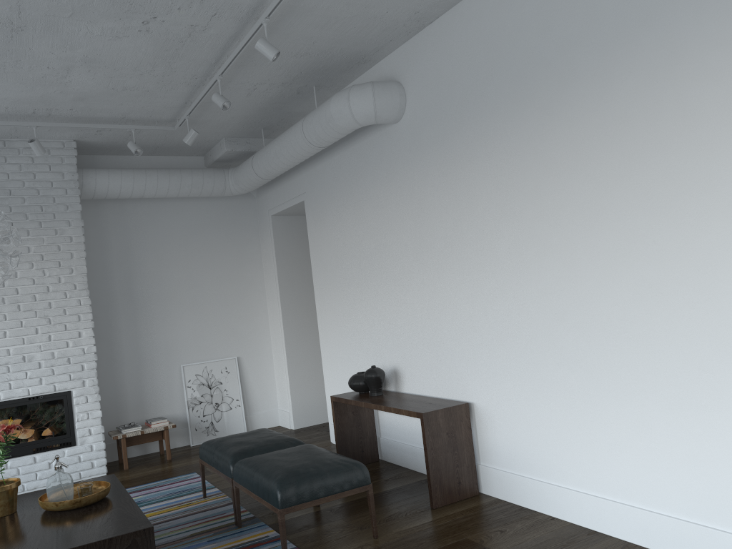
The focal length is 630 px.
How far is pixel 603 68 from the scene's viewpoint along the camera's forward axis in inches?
125

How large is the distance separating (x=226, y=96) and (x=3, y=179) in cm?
227

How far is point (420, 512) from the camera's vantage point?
4.03 metres

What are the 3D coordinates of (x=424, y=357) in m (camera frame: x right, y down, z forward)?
(0.44, 0.63, 4.76)

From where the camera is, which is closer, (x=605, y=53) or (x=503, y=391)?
(x=605, y=53)

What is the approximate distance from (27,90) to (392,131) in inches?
108

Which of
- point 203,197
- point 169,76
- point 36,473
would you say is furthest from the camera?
point 203,197

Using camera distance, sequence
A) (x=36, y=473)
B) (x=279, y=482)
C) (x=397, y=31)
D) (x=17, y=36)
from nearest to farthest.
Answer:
1. (x=279, y=482)
2. (x=17, y=36)
3. (x=397, y=31)
4. (x=36, y=473)

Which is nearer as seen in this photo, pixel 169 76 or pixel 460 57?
pixel 460 57

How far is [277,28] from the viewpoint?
4167 millimetres

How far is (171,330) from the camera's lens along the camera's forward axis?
6984 millimetres

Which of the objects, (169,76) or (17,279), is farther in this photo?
(17,279)

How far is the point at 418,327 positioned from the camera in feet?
15.8

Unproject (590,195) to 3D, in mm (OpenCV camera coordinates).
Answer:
(1174, -413, 3311)

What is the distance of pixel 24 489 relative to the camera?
18.6 ft

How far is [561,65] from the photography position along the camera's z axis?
341 cm

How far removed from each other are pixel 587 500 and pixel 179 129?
483 centimetres

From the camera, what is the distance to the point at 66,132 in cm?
587

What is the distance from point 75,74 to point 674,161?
398cm

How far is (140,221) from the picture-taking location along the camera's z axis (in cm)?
692

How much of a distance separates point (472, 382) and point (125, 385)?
4082 mm

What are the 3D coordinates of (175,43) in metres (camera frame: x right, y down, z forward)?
(-1.27, -1.54, 4.23)

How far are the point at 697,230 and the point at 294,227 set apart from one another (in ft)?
16.8
